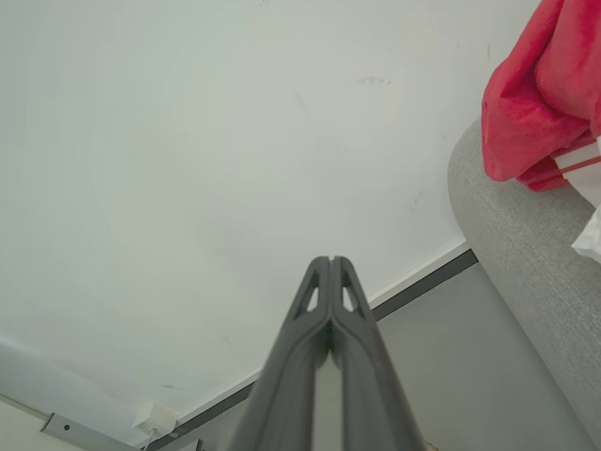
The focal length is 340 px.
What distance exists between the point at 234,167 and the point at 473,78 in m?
0.422

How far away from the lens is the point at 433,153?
59.6 cm

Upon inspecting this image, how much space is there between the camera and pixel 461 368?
0.594 m

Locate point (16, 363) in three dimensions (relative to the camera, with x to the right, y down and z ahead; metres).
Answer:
(-0.689, 0.334, 0.859)

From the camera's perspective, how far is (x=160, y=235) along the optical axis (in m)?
0.685

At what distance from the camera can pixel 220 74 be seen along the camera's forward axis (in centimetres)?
54.7

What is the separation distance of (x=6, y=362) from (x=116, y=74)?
30.44 inches

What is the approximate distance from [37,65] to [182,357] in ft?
2.101

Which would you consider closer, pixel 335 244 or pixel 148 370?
pixel 335 244

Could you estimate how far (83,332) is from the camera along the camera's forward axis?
2.645 ft

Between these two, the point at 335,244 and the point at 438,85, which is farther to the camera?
the point at 335,244

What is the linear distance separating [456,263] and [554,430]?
0.360 meters

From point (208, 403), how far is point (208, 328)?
0.278 m

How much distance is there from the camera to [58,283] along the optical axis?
742mm

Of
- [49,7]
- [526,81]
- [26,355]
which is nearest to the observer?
[526,81]

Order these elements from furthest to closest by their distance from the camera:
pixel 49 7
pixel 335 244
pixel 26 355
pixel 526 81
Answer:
pixel 26 355 → pixel 335 244 → pixel 49 7 → pixel 526 81

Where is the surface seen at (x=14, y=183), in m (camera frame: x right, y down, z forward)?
(-0.495, -0.073, 0.638)

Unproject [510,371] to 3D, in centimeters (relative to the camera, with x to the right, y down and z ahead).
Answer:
(34.3, 23.9, 51.3)

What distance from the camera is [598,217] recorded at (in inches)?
6.29

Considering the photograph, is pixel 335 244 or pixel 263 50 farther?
pixel 335 244

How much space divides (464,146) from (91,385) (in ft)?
3.326

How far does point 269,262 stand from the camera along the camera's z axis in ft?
2.333

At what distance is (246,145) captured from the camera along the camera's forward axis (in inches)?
23.57
